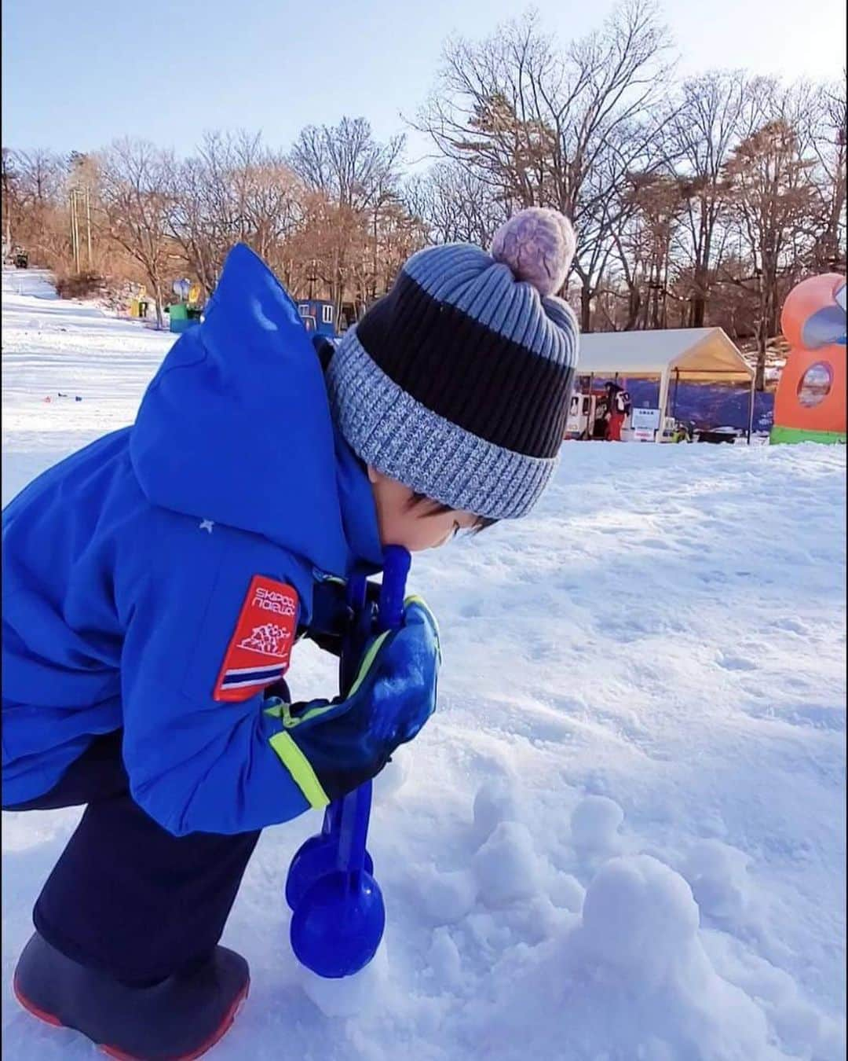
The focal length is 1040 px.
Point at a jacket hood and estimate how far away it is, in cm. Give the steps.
Pixel: (254, 429)
Edges: (206, 311), (320, 569)
Span in the image = sqrt((320 - 206)**2 + (569 - 311)**2) = 282 px
Actual span ~ 22.9 cm
Distance from the camera = focal length * actual span / span in the image = 1040 * 22.9 / 282 = 84.5 cm
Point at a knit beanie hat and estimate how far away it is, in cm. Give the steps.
Pixel: (466, 369)
Edges: (417, 490), (533, 208)
Span in the image = sqrt((533 - 417)**2 + (490 - 208)**2) = 305 px
Actual span ~ 26.5 cm
Distance from the camera = focal length * actual span / span in the image = 1040 * 26.5 / 305 = 90.4 cm
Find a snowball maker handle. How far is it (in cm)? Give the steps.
Pixel: (344, 835)
Edges: (324, 975), (391, 545)
Span in the image = sqrt((391 - 324)**2 + (975 - 545)**2) = 435 px
Actual span ~ 39.1 cm
Distance from the camera = focal length * actual span / span in the image = 1040 * 39.1 / 435 = 93.5 cm
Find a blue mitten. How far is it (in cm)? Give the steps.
Pixel: (369, 708)
Edges: (312, 769), (436, 627)
Span in the image = sqrt((436 - 312)**2 + (769 - 627)**2) = 189 px
Actual span ~ 15.8 cm
Distance from the camera = focal length * actual span / span in the image = 1040 * 15.8 / 189 = 86.9 cm
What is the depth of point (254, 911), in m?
0.99
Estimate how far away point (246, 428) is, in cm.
82.8
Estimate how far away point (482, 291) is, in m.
0.89
